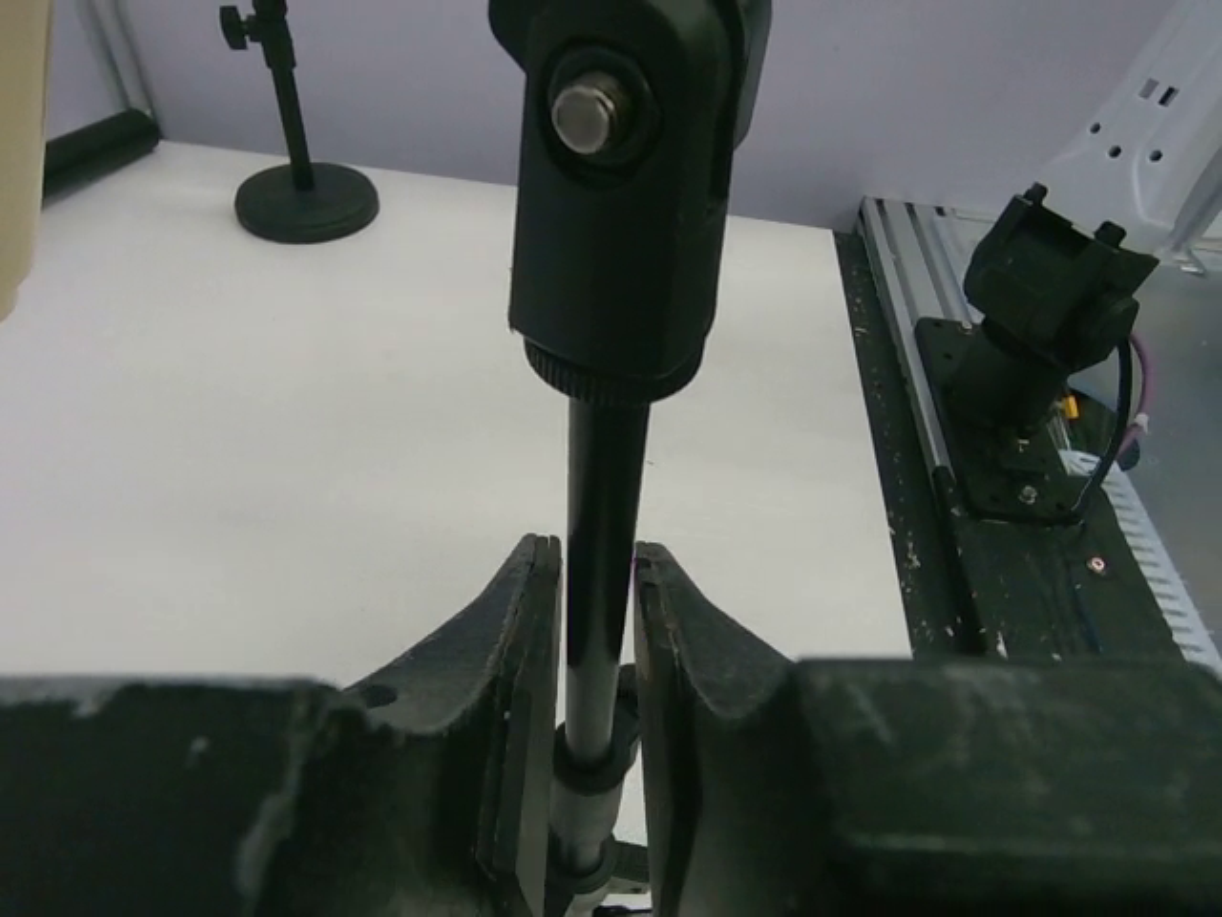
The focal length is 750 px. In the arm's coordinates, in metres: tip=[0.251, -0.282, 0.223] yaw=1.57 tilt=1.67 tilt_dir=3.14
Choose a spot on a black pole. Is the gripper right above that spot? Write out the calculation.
Black pole: pixel (604, 434)
Spot straight below the gripper: (581, 879)
Gap right in the image ≈ 0.000 m
Gap up in the image ≈ -0.014 m, ignoring height (the point only appears above the landing spot because of the viewpoint)
Image right, in the arm's axes = (cos(yaw), sin(yaw)) = (cos(1.57), sin(1.57)) = (0.001, 1.000)
Image up, in the arm's axes = (-sin(yaw), cos(yaw)) = (-1.000, 0.001)
Move = gap right × image right + gap up × image up = 0.000 × (0.001, 1.000) + (-0.014) × (-1.000, 0.001) = (0.014, 0.000) m
New position = tip + move = (0.251, -0.282) + (0.014, 0.000) = (0.265, -0.282) m
Distance to move = √(0.014² + 0.000²) = 0.014 m
Lined up (within 0.02 m)? 0.014 < 0.02, so yes
